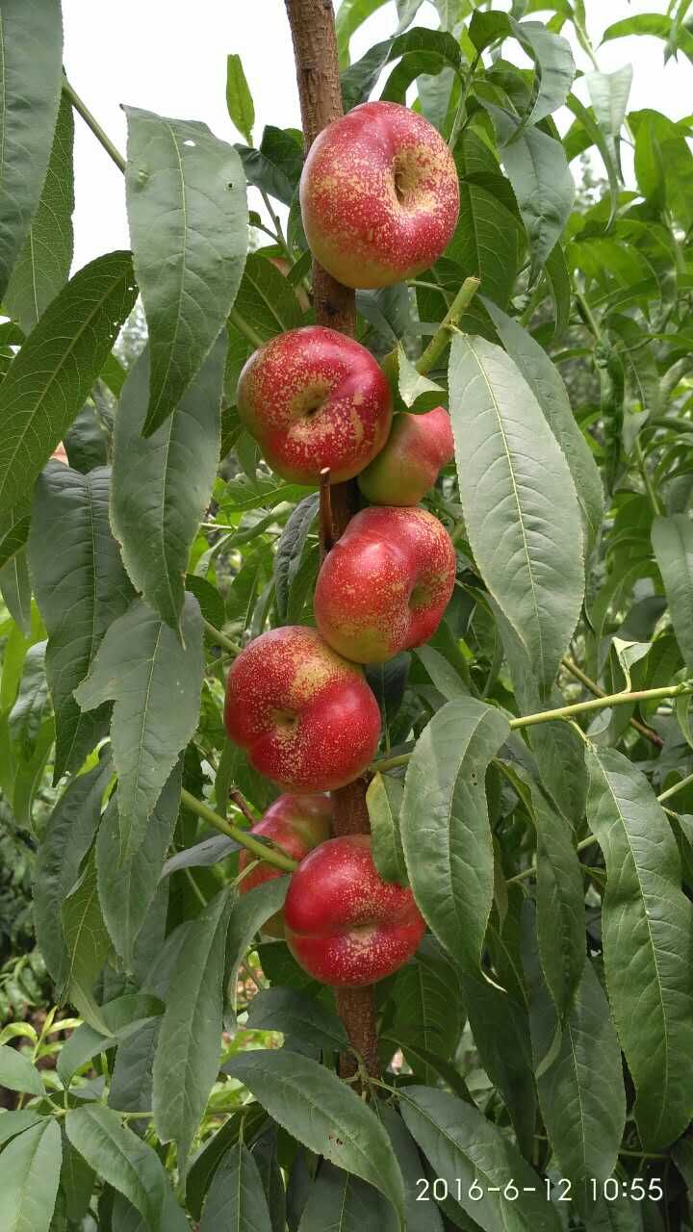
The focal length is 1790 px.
How much distance separates the camera from the red peach at [378, 196] (m)? Answer in JSON. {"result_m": 0.670}
So is the green leaf at [516, 500] further from the camera than 0.4 m, would you say? Answer in JSON. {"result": true}
What's the depth of point [155, 574] in this frame (m)? Answer in JSON. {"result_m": 0.612}
In this picture, how far from the camera is point [331, 585] (m)? Answer in JSON. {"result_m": 0.690}
